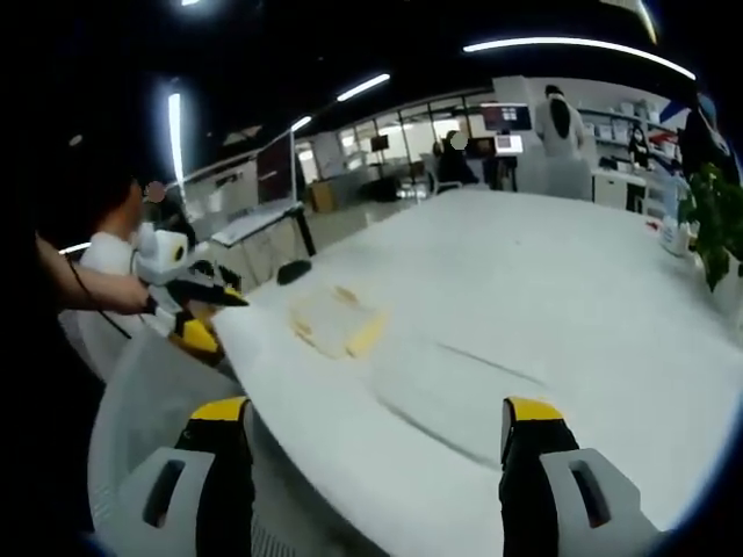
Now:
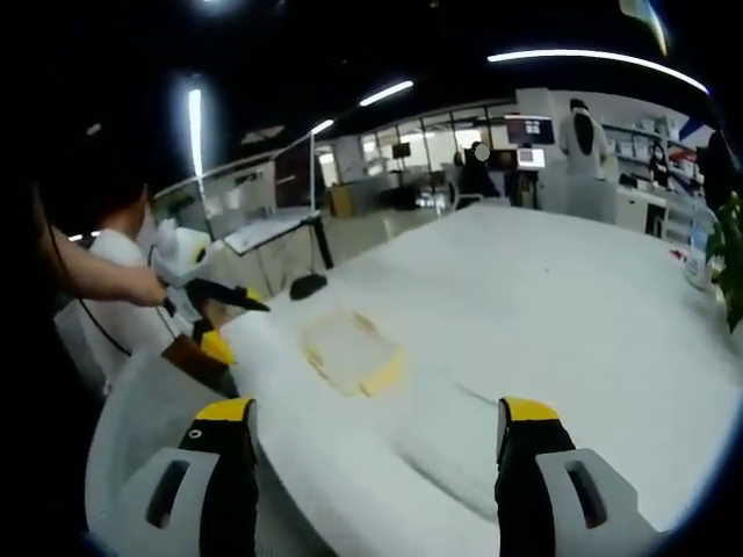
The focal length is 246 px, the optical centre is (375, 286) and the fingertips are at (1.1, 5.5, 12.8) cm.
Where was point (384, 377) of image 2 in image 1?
[368, 340]
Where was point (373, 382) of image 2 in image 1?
[357, 344]
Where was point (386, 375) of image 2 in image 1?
[369, 338]
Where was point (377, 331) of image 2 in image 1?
[360, 301]
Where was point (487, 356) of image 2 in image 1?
[464, 318]
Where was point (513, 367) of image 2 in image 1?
[491, 326]
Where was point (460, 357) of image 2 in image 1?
[439, 320]
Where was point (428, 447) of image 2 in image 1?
[413, 398]
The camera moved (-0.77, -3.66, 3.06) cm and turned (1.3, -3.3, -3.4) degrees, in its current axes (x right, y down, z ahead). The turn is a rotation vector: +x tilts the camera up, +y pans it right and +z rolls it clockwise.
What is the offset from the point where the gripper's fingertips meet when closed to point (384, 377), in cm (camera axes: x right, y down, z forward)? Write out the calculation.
Same point in image 1: (368, 340)
Lens distortion: too large to triangulate
Depth by eye ≈ 30.9 cm
Right of the camera ≈ 1.2 cm
Down from the camera ≈ 12.0 cm
From the fingertips = (right, down, depth) − fingertips = (1.2, 12.0, 30.9) − (1.1, 5.5, 12.8) = (0.1, 6.5, 18.1) cm
Between the fingers? no
